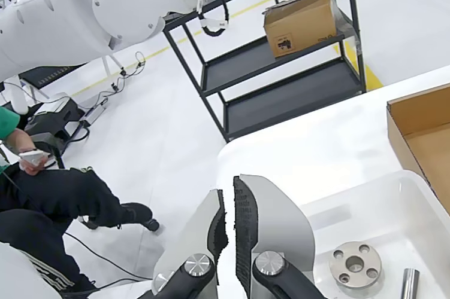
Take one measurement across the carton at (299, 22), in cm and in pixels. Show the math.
Real size: about 30.9 cm
Opposite edges: (266, 34), (338, 10)
Size in pixels = sqrt((338 - 266)^2 + (34 - 10)^2) = 76 px
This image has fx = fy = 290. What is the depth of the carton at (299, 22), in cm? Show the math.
Distance from the camera = focal length * real size / size in pixels = 290 * 30.9 / 76 = 117.9 cm
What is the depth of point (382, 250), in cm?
34.0
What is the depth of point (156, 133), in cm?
207.9
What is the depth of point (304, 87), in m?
1.466
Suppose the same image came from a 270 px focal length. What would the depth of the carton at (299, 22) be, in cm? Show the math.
Distance from the camera = focal length * real size / size in pixels = 270 * 30.9 / 76 = 109.8 cm
